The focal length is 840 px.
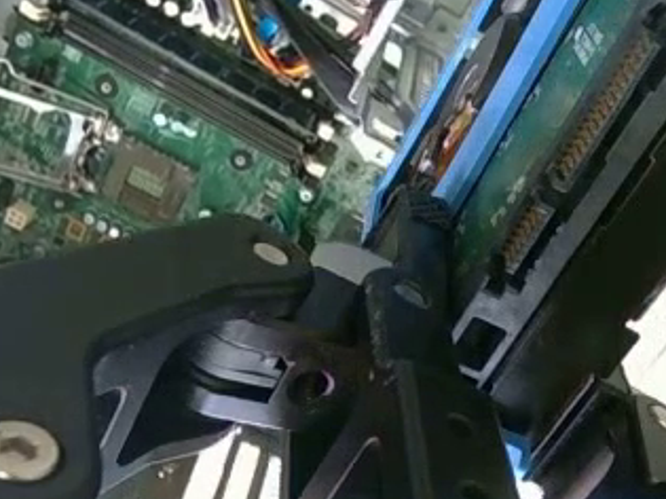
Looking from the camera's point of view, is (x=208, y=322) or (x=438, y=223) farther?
(x=438, y=223)

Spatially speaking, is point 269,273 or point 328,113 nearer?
point 269,273

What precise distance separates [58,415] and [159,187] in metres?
0.404

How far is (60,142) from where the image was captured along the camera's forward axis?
1.523 feet

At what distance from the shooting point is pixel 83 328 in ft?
0.280

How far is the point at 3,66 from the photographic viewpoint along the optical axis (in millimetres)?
447

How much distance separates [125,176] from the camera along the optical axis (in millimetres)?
468

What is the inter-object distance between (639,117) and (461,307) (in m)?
0.039

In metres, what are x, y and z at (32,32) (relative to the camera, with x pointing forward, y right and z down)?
(0.439, -0.145, -0.105)

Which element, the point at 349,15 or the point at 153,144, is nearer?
the point at 349,15

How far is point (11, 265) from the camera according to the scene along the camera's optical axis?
0.088m

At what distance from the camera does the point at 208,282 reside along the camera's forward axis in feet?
0.329

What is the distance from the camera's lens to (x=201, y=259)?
0.104 metres

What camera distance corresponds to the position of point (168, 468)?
19.05 inches

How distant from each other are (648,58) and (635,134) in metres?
0.010

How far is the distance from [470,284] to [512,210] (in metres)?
0.014

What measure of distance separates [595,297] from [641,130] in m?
0.026

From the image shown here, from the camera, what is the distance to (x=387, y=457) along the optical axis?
85 mm

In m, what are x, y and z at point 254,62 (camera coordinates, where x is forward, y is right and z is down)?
(0.417, -0.036, -0.089)

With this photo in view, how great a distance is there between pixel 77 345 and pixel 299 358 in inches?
1.40

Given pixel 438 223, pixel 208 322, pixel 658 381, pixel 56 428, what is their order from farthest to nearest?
1. pixel 658 381
2. pixel 438 223
3. pixel 208 322
4. pixel 56 428

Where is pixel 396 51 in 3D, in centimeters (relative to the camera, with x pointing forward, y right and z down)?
(41.2, 3.1, -9.4)

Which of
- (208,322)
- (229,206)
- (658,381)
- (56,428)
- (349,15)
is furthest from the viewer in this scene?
(658,381)
